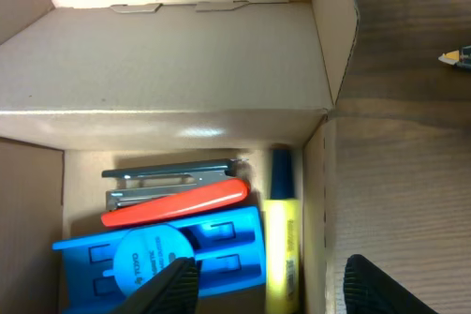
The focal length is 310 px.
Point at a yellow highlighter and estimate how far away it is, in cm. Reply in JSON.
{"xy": [283, 210], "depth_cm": 20.0}
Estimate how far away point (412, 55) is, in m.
0.229
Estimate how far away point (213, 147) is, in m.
0.219
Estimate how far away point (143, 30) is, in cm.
19.3
